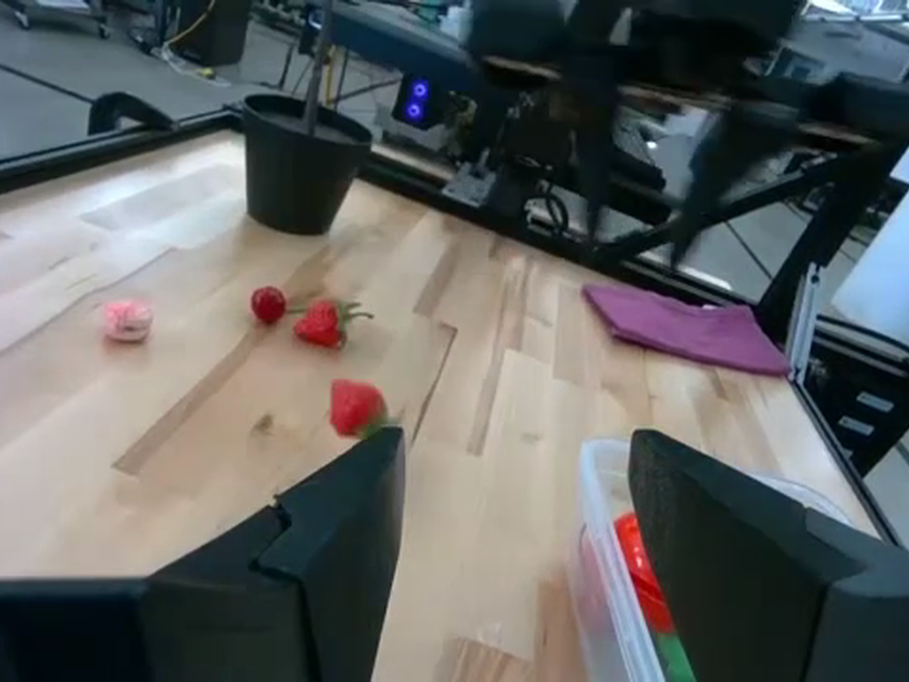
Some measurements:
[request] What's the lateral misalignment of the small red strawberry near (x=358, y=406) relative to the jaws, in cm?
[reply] 7.5 cm left
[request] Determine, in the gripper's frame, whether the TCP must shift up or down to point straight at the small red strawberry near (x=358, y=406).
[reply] down
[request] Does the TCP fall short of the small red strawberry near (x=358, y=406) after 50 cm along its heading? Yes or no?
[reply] no
